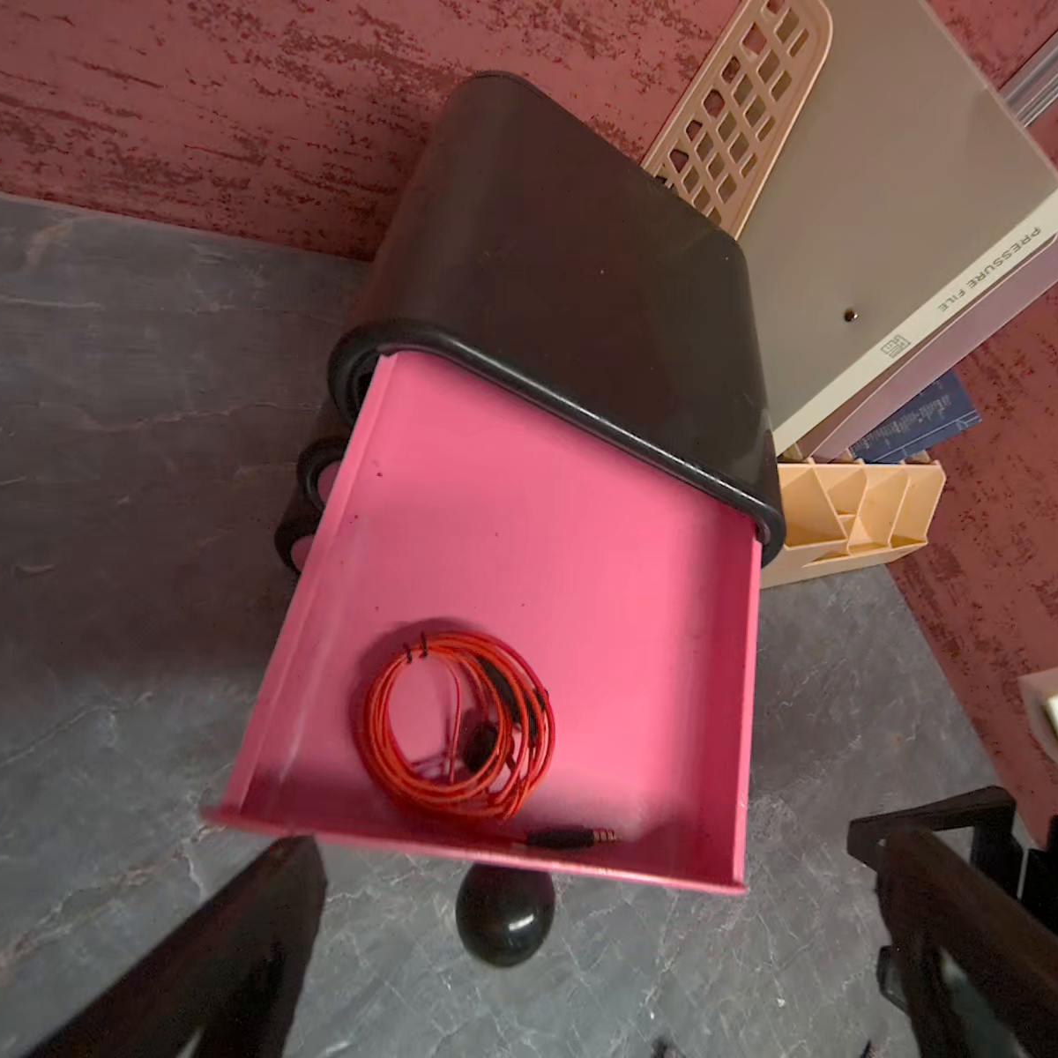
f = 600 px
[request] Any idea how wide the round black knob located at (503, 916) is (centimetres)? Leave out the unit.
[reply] 3.0
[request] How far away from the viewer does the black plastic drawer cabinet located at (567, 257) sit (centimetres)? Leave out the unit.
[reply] 24.6
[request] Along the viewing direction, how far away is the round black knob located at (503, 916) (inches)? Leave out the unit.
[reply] 6.9
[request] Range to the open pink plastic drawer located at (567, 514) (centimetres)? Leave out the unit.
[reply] 25.3
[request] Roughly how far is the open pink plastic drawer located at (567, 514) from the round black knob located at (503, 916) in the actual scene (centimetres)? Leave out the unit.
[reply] 13.7
